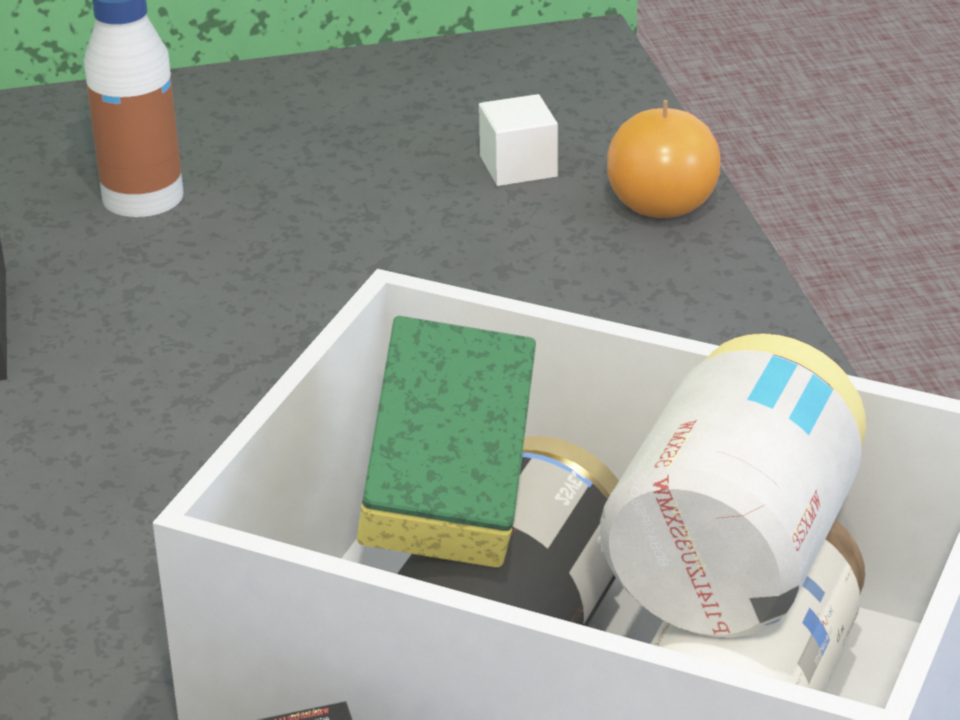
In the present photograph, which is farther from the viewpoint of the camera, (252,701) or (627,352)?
(627,352)

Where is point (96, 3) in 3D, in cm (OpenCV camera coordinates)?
(-21.2, -19.7, 124.3)

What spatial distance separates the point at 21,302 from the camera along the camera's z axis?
4.044 feet

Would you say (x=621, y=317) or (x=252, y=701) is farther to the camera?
(x=621, y=317)

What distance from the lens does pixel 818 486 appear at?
34.29 inches

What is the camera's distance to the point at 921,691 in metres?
0.799

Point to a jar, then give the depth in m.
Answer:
(736, 487), 0.841 m

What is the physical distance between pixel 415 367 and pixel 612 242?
1.214ft

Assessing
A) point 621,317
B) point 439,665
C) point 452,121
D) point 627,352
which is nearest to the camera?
point 439,665

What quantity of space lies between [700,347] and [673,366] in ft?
0.049

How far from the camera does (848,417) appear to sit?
90.4 cm

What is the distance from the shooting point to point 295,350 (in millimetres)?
1189

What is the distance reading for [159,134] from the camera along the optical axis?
4.207ft

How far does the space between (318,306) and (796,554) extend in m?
0.441

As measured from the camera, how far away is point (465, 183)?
133.0 centimetres

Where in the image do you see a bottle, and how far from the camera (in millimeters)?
[132,111], 1266 millimeters

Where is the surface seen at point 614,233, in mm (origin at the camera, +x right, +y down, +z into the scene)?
(77, -72, 1280)

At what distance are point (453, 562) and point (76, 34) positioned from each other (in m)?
0.639

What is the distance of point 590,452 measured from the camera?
102.4 cm
